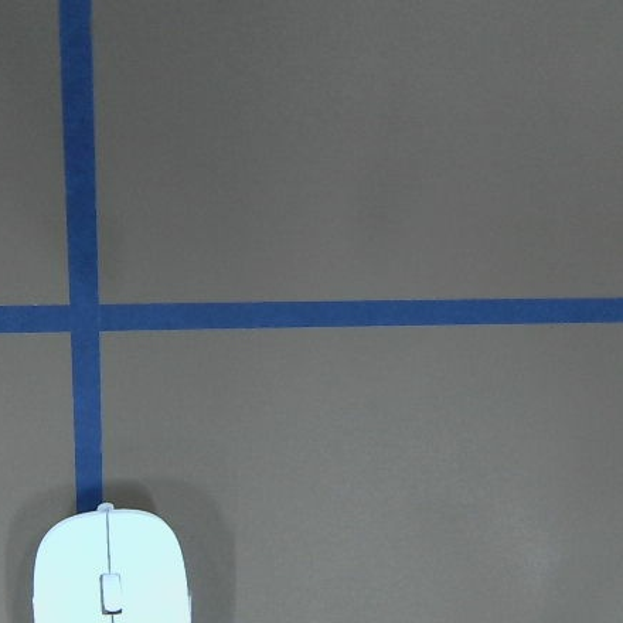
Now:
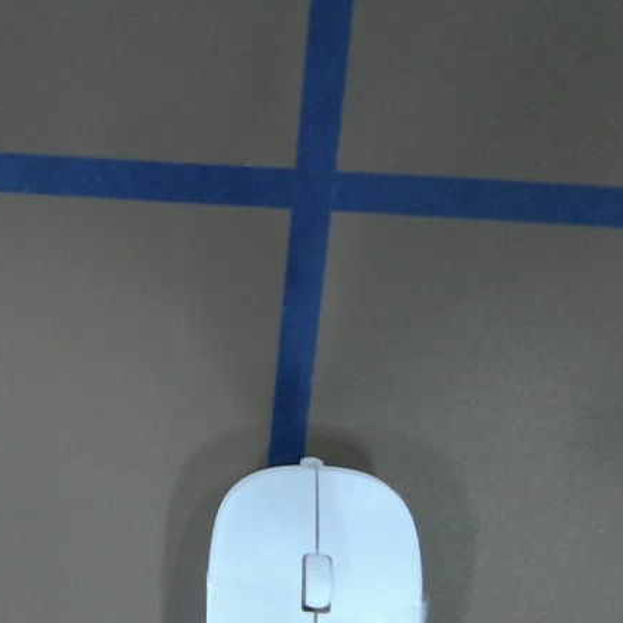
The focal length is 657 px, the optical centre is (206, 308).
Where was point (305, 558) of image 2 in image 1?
[101, 577]
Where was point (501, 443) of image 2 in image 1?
[241, 478]
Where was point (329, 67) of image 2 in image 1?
[84, 235]
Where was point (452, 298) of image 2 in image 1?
[192, 383]
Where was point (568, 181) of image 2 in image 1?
[260, 300]
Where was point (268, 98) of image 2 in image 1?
[43, 258]
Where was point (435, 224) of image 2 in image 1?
[173, 335]
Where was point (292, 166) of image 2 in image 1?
[67, 303]
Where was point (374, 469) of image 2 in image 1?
[154, 505]
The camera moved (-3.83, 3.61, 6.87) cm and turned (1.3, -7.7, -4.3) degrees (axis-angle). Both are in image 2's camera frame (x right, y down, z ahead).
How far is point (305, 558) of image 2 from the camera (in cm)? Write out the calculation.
Same point in image 1: (101, 577)
Lens distortion: small
Without the rotation = (101, 577) rotated by (-1.3, 7.7, 4.3) degrees = (169, 585)
Parallax in x = 169 - 305 = -136 px
Pixels from centre = 169 - 206 = -37 px
Depth = (focal length × move right - pixels from centre × move ahead) / parallax = (657 × (-3.83) - (-37) × 6.87) / (-136) = (-2516.31 - (-254.19)) / (-136) = -2262.12 / (-136) = 16.6 cm
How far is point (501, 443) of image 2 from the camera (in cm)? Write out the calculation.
Same point in image 1: (241, 478)
Lens distortion: small
Without the rotation = (241, 478) rotated by (-1.3, 7.7, 4.3) degrees = (317, 502)
Parallax in x = 317 - 501 = -184 px
Pixels from centre = 317 - 206 = 111 px
Depth = (focal length × move right - pixels from centre × move ahead) / parallax = (657 × (-3.83) - 111 × 6.87) / (-184) = (-2516.31 - 762.57) / (-184) = -3278.88 / (-184) = 17.8 cm
